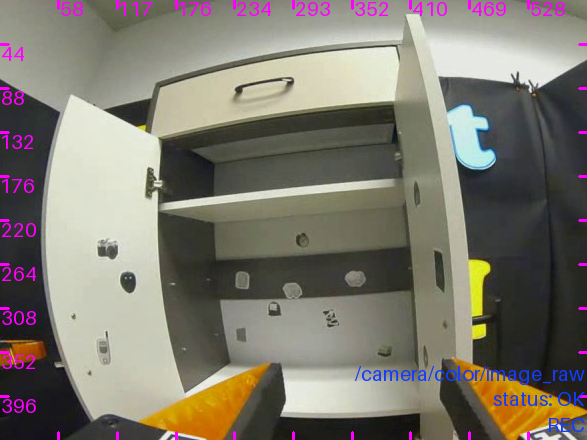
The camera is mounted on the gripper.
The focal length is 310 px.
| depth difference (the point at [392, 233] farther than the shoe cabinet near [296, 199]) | 12 cm |
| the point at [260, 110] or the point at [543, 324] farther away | the point at [543, 324] |
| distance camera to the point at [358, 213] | 63 cm |
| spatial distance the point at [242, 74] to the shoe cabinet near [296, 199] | 28 cm |
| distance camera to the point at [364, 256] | 62 cm |
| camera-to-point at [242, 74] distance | 48 cm |
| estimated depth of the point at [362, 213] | 63 cm |
